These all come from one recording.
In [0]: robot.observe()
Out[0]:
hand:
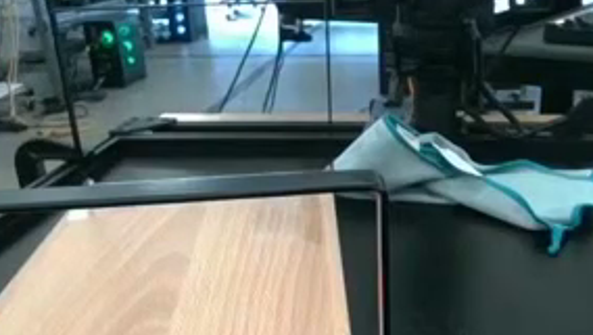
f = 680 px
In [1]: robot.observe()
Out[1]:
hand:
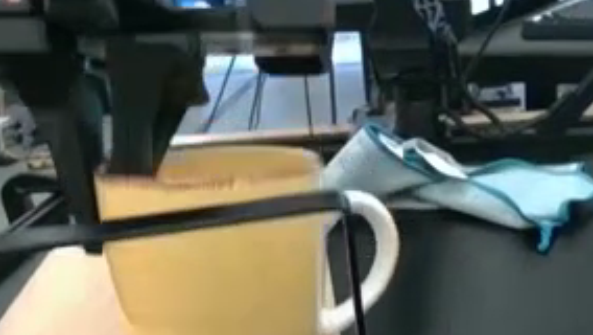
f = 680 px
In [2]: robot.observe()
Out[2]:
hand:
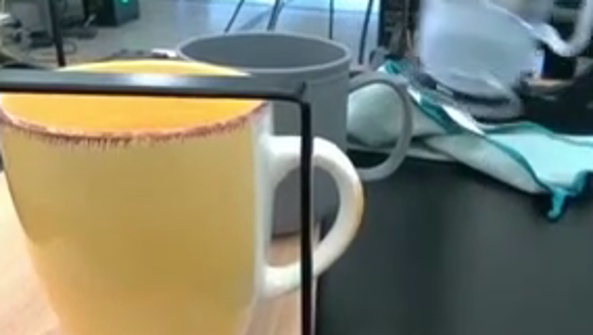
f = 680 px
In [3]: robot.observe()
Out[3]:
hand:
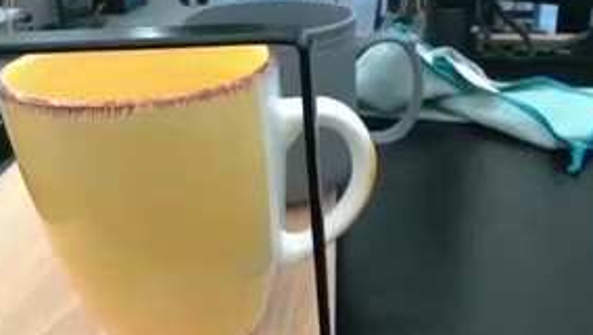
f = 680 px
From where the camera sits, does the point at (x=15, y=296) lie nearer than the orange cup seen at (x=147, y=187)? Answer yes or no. No
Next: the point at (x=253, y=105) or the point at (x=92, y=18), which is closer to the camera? The point at (x=253, y=105)
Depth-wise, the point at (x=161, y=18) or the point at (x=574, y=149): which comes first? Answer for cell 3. The point at (x=574, y=149)
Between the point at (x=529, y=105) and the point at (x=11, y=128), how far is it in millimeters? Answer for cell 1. Around 3371 mm
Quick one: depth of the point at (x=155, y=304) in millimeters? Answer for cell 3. Around 233 mm
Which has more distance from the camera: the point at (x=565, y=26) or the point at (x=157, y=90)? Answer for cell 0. The point at (x=157, y=90)
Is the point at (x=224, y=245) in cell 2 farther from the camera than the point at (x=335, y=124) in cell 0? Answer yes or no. No
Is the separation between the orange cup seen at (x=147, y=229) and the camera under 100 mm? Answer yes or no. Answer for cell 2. No
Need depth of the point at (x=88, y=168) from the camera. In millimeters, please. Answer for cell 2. Around 201 mm
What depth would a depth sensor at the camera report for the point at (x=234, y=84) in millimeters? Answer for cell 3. Around 209 mm
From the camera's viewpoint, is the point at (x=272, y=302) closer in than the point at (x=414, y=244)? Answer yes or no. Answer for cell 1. Yes
